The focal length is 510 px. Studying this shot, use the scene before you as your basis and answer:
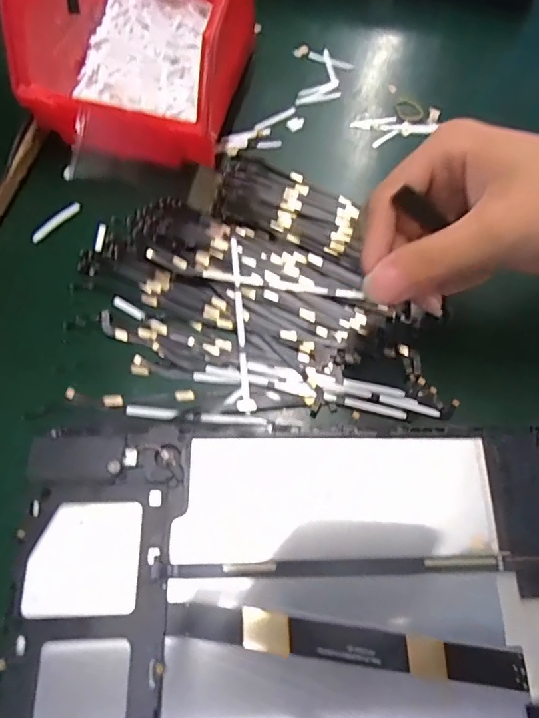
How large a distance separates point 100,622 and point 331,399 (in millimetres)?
141

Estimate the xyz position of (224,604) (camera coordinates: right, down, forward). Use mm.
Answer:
(-17, 96, 191)

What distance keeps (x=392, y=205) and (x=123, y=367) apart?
0.490 feet

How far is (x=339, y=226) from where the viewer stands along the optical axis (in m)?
0.31

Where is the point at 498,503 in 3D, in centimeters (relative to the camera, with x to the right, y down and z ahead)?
(10.2, 6.4, 21.1)

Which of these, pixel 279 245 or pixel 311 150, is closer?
pixel 279 245

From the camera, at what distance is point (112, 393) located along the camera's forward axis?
0.26 metres

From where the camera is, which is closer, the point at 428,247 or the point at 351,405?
the point at 428,247

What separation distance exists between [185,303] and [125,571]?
14.2 centimetres

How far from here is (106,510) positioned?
210 millimetres

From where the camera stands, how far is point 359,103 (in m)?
0.36

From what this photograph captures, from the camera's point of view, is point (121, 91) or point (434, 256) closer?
point (434, 256)

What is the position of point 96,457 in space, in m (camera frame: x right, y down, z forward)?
(-0.071, 0.043, 0.218)

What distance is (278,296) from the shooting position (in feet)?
0.93

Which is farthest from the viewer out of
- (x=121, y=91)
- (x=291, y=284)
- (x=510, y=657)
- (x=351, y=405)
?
(x=121, y=91)

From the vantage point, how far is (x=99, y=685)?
0.18 m

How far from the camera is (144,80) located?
33.1 cm

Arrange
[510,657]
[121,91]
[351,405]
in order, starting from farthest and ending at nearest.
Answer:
[121,91] > [351,405] > [510,657]

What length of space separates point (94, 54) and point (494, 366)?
0.31 m

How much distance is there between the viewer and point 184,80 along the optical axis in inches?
13.18

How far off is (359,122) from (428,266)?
0.18m

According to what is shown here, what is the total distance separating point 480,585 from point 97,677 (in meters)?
0.15

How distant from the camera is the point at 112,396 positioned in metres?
0.26
